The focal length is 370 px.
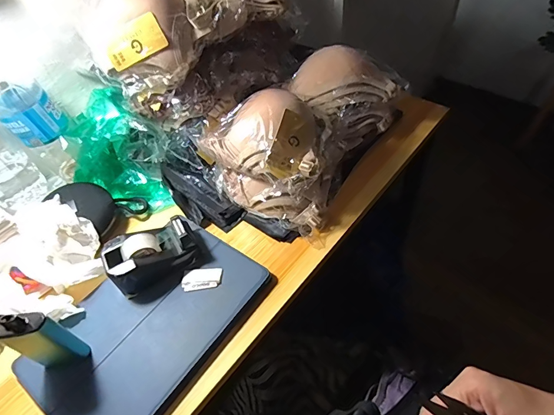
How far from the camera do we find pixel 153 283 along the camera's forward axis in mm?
425

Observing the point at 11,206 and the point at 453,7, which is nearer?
the point at 11,206

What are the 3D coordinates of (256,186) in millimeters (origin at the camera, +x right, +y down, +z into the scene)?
(-25, -26, 463)

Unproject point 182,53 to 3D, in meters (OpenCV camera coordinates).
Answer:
(-0.110, -0.180, 0.428)

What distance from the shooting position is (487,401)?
0.794ft

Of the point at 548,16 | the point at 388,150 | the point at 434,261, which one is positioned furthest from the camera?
the point at 548,16

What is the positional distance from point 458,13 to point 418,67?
13.13 inches

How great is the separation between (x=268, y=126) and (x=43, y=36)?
308mm

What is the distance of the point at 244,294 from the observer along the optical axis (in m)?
0.405

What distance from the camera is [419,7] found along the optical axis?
148.6 centimetres

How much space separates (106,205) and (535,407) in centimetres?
48.6

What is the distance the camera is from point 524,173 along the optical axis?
5.020ft

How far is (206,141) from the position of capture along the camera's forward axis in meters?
0.460

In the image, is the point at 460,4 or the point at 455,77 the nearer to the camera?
the point at 460,4

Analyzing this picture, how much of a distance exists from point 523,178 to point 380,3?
95.9cm

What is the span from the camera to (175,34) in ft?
1.368

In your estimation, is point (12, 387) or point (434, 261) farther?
point (434, 261)

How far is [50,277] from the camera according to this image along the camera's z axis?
0.419 metres

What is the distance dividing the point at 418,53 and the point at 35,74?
1.609 m

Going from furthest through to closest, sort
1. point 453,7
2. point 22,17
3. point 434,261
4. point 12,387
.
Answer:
point 453,7 > point 434,261 > point 22,17 > point 12,387

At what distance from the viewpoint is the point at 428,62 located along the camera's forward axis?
5.540ft

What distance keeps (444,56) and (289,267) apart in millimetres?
1576

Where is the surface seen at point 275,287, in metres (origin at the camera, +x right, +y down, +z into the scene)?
(-0.002, 0.093, 0.426)
